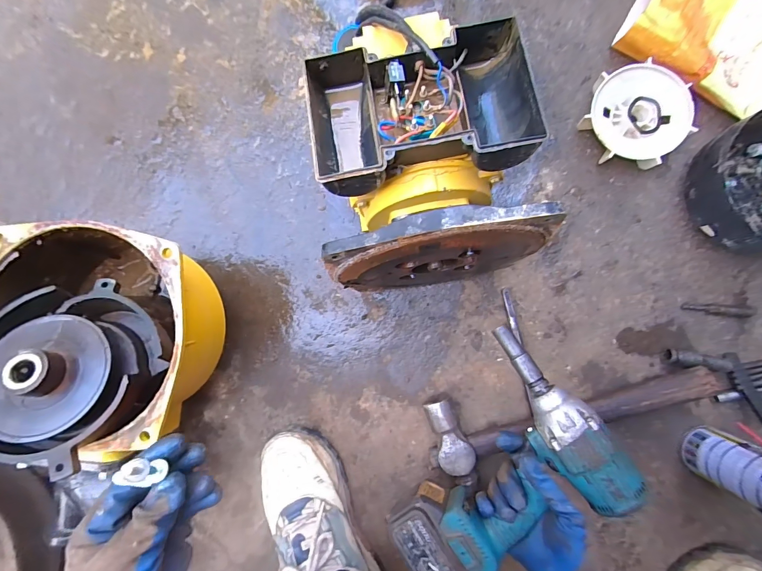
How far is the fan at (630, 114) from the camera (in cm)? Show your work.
Edge pixels: (577, 128), (697, 128)
Actual size across the line of sight ≈ 16.3 cm
Size in the image = 697 − 577 = 120 px
Focal length ≈ 360 px
Depth = focal length × actual size ÷ size in the image = 360 × 16.3 ÷ 120 = 48.9 cm
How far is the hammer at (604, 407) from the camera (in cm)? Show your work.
Edge pixels: (427, 421), (732, 388)
Actual size across the line of sight ≈ 39.1 cm
Size in the image = √((732 − 427)² + (421 − 388)²) = 307 px
Depth = focal length × actual size ÷ size in the image = 360 × 39.1 ÷ 307 = 45.9 cm
